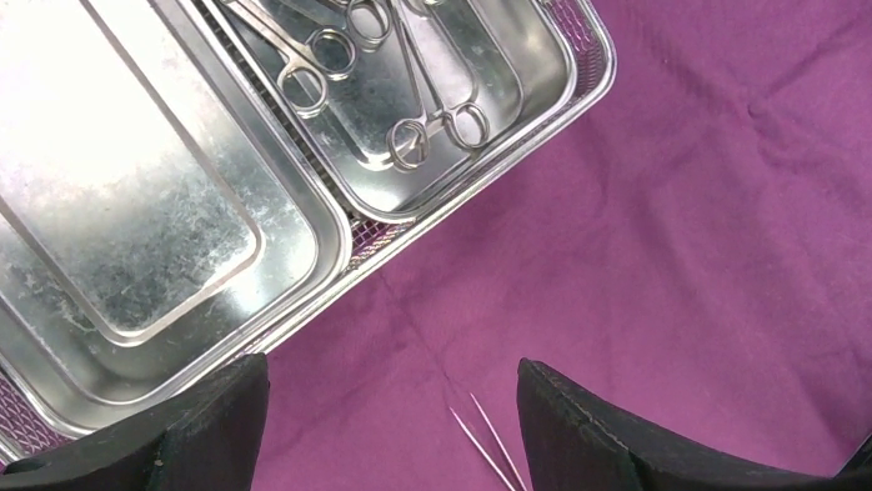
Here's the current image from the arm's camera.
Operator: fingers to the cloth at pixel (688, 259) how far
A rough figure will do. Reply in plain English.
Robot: Close to 33 cm.
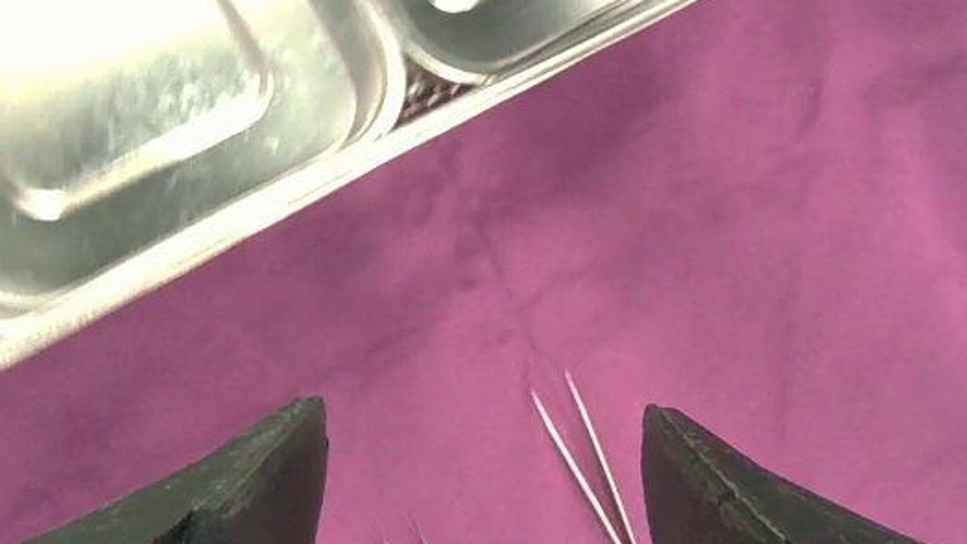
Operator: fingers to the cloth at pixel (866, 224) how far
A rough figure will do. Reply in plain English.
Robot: Close to 28 cm.
